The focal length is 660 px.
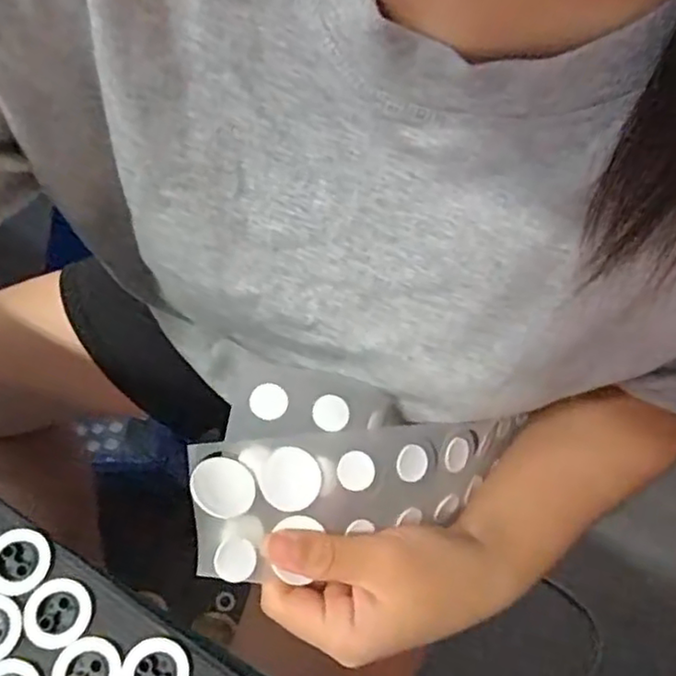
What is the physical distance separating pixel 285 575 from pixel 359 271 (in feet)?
0.442

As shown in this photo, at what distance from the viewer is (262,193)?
0.926ft

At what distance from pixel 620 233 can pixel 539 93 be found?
57 mm

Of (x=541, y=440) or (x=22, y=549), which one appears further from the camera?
(x=541, y=440)

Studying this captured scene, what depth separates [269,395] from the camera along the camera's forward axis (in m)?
0.313

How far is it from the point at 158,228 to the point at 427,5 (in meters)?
0.147

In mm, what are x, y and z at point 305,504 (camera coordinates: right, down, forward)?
(-15, 74, 293)

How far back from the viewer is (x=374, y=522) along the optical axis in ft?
0.995

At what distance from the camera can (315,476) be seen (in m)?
0.299

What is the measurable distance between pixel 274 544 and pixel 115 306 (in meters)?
0.434

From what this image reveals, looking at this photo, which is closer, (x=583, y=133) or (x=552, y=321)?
(x=583, y=133)

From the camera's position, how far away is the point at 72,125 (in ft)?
0.942

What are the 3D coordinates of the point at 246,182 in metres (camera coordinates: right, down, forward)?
(-0.039, -0.066, 0.280)

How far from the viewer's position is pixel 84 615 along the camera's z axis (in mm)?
291

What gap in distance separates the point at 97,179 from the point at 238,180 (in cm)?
9.0

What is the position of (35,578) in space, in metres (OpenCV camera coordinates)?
(-0.136, 0.108, 0.296)

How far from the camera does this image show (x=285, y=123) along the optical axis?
0.266m

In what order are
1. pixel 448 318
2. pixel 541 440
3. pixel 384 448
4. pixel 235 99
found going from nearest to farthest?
pixel 235 99
pixel 448 318
pixel 384 448
pixel 541 440

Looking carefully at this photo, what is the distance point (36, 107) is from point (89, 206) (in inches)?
2.94

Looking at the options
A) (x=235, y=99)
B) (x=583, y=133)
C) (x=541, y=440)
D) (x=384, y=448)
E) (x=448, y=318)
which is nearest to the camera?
(x=583, y=133)

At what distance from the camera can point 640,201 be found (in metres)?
0.221

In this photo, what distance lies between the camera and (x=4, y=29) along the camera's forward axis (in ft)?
0.756
